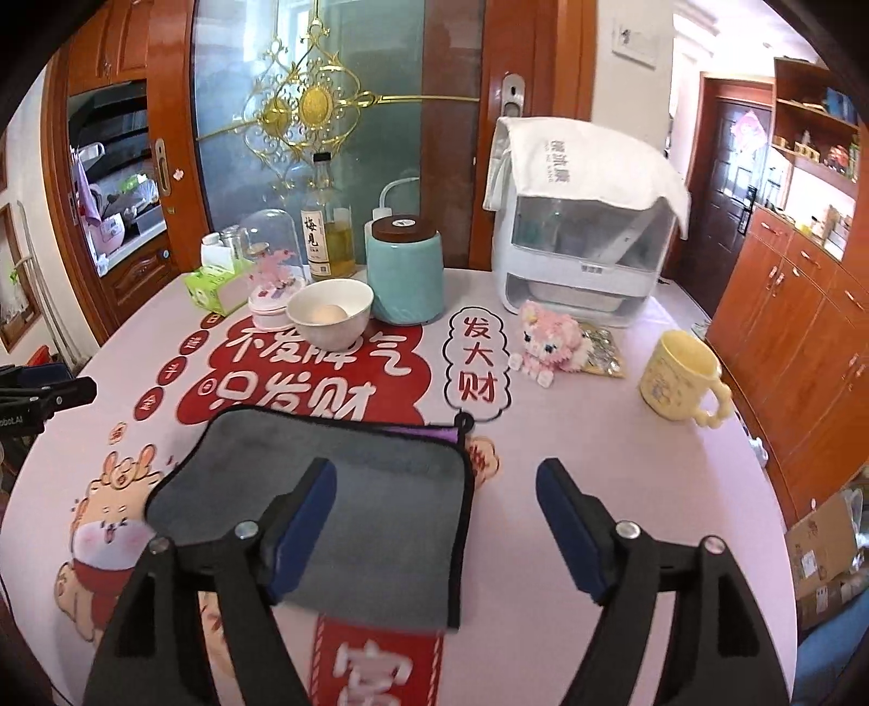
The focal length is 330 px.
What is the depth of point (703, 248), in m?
2.04
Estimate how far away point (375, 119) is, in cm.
46.0
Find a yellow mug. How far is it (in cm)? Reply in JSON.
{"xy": [679, 375], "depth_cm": 30.3}
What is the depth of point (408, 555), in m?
0.22
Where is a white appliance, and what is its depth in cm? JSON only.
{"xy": [581, 239], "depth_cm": 39.6}
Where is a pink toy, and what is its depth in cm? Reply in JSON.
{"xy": [549, 340], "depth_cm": 35.8}
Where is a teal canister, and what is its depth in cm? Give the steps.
Position in the image: (405, 275)
Edge pixels: (367, 271), (443, 267)
Span in the image = sqrt((443 - 367)^2 + (271 - 267)^2) = 76 px
Physical span ≈ 10.2 cm
Distance from the camera = focal length * physical span / span in the image = 330 * 10.2 / 76 = 44.3 cm
